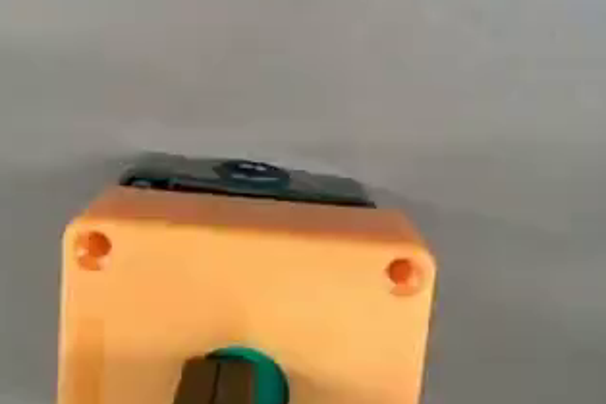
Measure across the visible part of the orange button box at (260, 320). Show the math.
Real size ≈ 7.9 cm
Edges: (61, 315), (429, 326)
Apparent size = √((429 − 61)² + (326 − 315)²) = 368 px
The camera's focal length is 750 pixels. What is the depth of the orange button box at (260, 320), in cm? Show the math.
Depth = focal length × real size / apparent size = 750 × 7.9 / 368 = 16.1 cm
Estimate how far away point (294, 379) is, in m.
0.163
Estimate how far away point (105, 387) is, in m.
0.163
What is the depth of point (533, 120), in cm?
22.7
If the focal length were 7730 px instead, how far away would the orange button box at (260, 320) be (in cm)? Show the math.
Depth = focal length × real size / apparent size = 7730 × 7.9 / 368 = 165.9 cm
